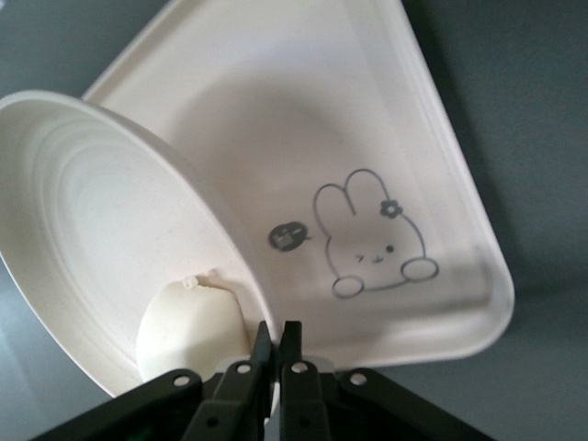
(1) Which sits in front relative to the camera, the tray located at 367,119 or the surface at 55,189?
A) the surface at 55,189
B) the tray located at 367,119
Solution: B)
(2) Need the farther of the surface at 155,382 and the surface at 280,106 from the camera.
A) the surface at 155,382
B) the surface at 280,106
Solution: B)
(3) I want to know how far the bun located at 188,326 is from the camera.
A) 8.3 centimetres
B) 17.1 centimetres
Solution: B)
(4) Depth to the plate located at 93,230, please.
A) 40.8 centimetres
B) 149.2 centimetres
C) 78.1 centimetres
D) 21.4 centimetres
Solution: D)
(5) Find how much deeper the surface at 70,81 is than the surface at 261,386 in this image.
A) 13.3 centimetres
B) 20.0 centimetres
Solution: A)
